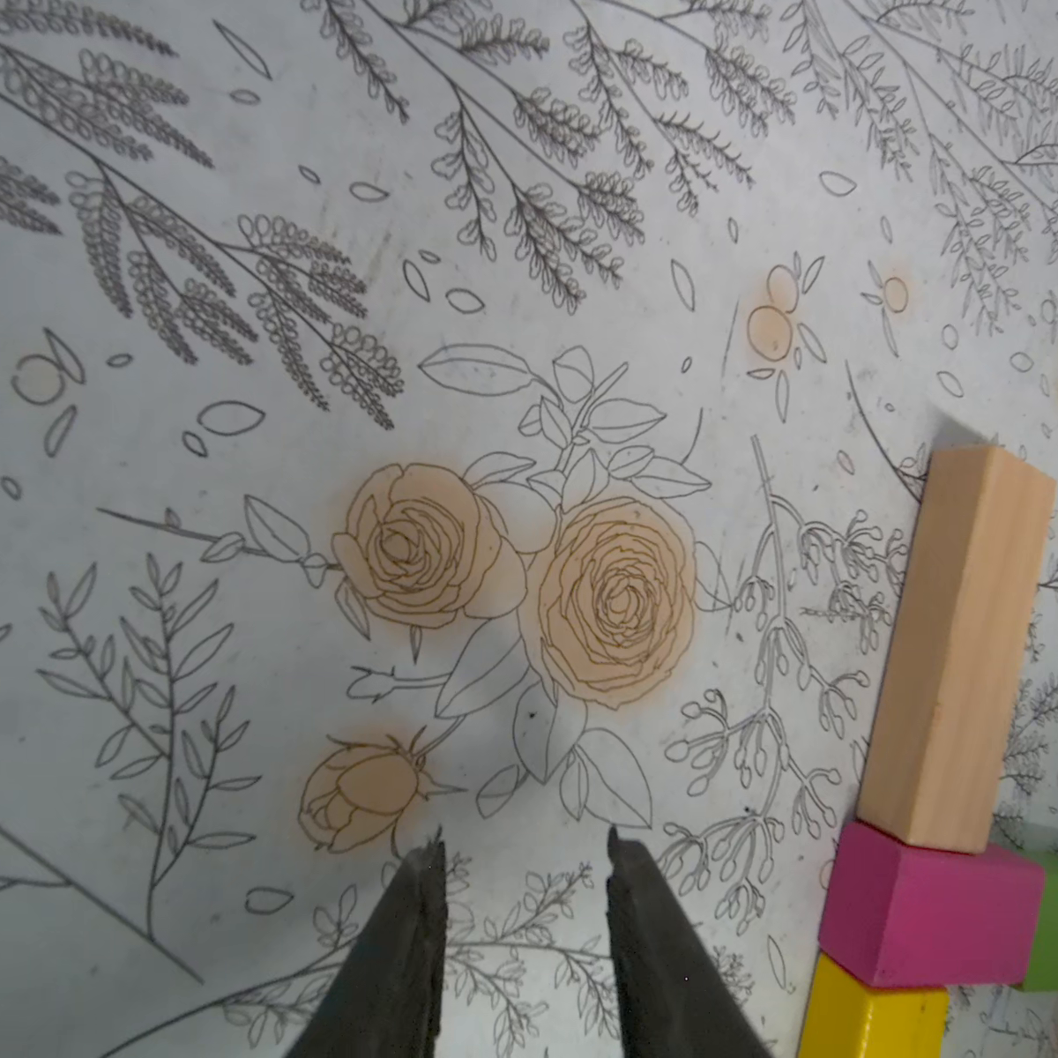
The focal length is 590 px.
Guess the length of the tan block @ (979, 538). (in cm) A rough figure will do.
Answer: roughly 9 cm
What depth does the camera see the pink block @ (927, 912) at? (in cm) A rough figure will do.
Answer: roughly 13 cm
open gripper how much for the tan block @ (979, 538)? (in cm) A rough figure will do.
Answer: roughly 3 cm
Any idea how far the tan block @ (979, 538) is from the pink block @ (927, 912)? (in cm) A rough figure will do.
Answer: roughly 8 cm
